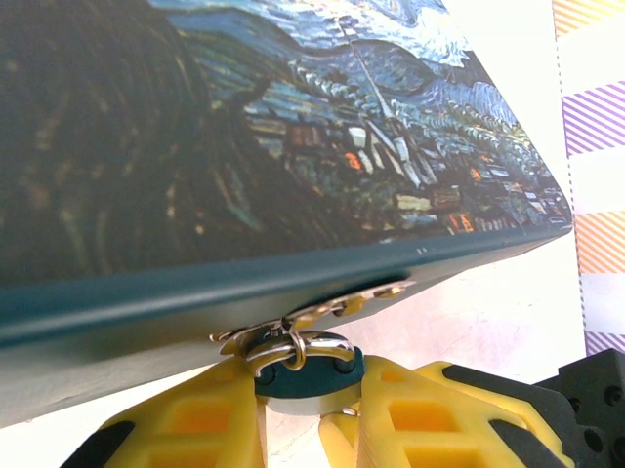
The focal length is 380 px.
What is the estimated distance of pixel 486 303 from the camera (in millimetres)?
323

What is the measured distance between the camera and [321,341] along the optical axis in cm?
8.0

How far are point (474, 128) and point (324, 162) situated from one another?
5.2 cm

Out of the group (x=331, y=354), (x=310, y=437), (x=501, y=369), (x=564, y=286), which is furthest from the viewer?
(x=564, y=286)

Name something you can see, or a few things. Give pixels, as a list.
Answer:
- tin hasp (366, 297)

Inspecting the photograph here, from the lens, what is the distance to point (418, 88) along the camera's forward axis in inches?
3.55

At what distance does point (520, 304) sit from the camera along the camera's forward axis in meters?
0.37

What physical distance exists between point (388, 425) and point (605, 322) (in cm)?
64.9

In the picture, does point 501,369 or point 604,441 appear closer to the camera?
point 604,441

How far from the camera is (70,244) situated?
1.64 inches

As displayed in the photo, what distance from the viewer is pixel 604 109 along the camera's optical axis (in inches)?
20.92

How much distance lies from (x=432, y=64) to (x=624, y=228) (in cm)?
59.2

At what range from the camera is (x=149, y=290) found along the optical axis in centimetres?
4.3

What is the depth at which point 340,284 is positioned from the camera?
60 millimetres

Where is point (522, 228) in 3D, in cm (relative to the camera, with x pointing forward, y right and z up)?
(8.6, 4.9, 0.2)

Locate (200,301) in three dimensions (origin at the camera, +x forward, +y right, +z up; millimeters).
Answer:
(46, -13, -8)

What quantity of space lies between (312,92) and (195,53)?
22 millimetres

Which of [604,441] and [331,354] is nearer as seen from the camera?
[331,354]
